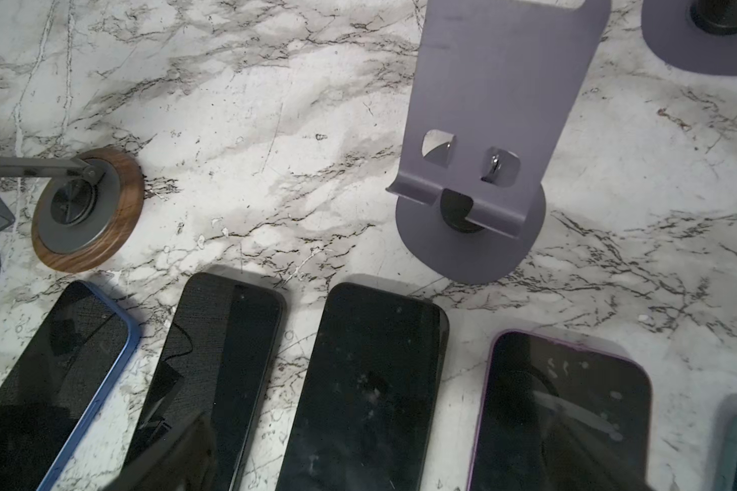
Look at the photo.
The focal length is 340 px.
The camera depth at the black phone located at [220, 347] is twenty-one centimetres.
To grasp the black phone located at [220, 347], the jaws have to slide left.
Taken left-right from the claw, the round wood-rimmed phone stand located at [86, 217] is located twenty-two centimetres left.
From the lens, the round wood-rimmed phone stand located at [86, 217] is about twenty-five centimetres away.
